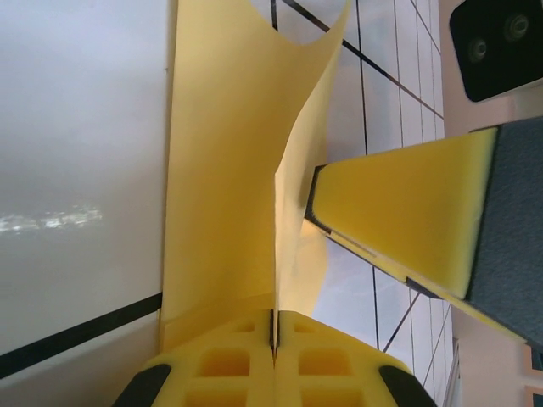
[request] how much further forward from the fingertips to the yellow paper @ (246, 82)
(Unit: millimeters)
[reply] about 50 millimeters
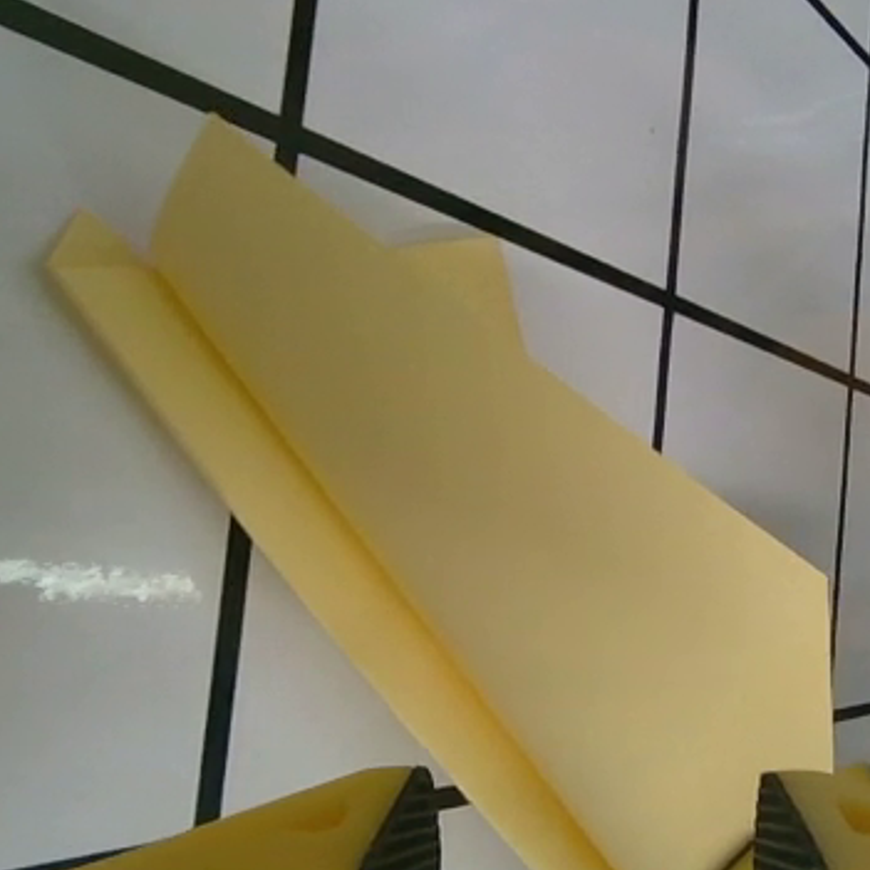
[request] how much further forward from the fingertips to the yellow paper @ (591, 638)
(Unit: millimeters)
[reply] about 44 millimeters
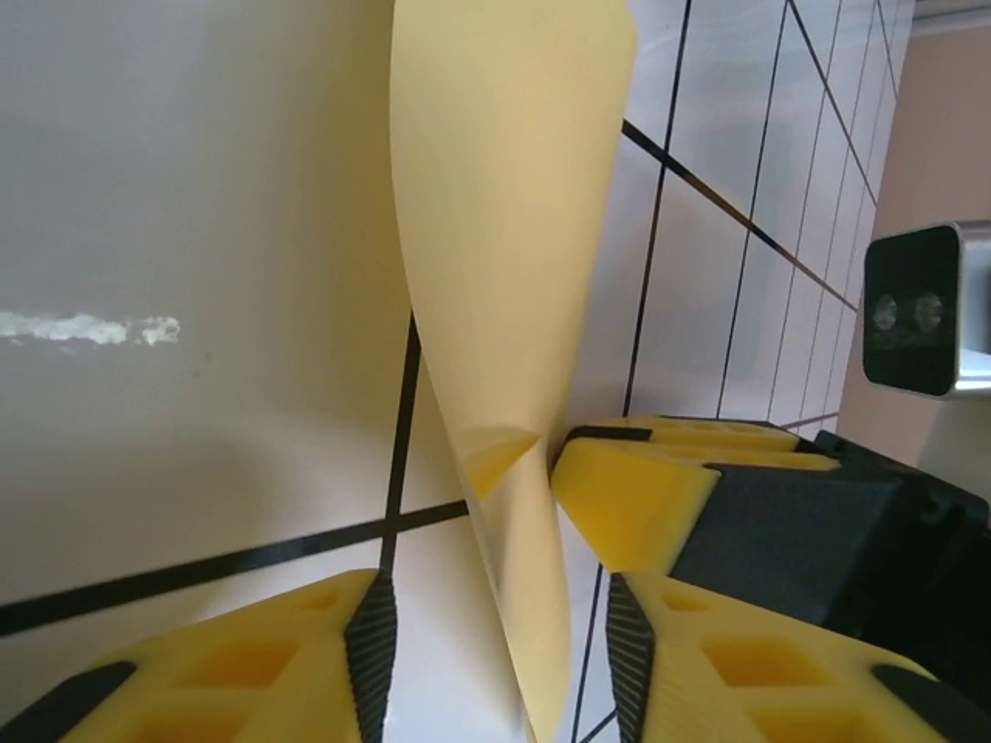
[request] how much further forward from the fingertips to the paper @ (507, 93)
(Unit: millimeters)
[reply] about 69 millimeters
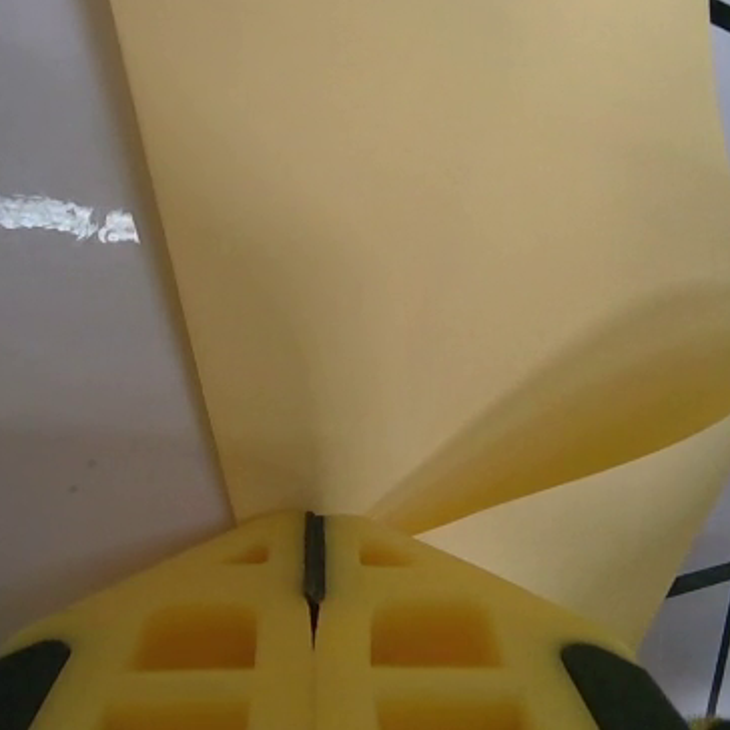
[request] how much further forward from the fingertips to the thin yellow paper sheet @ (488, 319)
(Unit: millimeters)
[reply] about 23 millimeters
